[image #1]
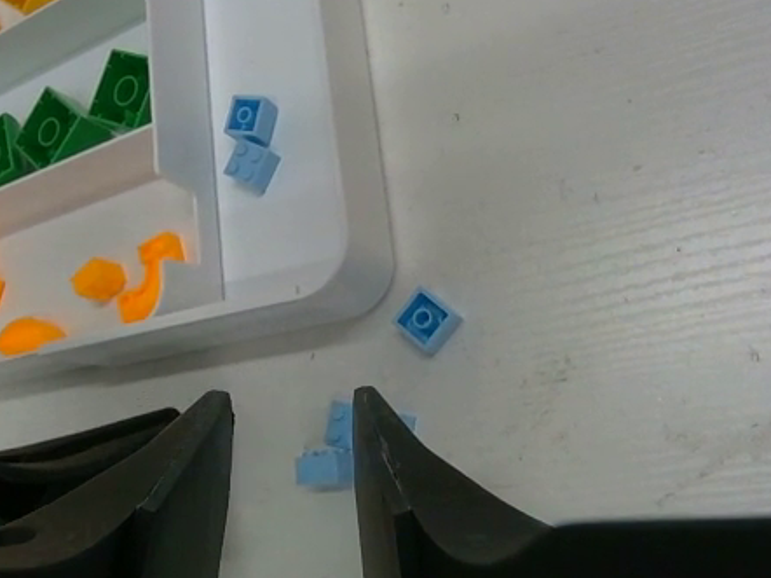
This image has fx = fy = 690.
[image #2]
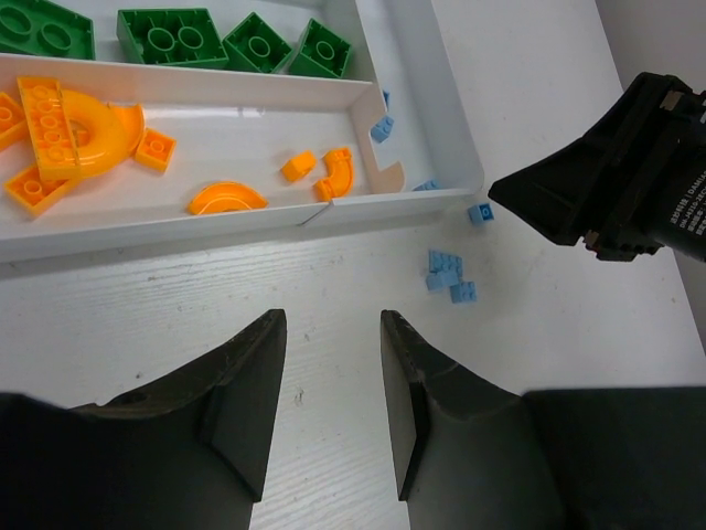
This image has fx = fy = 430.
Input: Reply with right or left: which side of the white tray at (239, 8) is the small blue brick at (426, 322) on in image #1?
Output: right
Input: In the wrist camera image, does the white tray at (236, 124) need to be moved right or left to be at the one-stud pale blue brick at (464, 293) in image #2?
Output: right
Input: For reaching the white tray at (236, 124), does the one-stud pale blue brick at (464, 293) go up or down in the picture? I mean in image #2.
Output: up
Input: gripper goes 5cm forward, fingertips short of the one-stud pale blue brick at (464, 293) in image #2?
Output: yes
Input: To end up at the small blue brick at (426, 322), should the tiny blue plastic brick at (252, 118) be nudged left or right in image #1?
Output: right
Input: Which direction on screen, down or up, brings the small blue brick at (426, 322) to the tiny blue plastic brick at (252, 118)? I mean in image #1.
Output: up
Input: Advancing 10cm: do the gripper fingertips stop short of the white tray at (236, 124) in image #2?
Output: yes
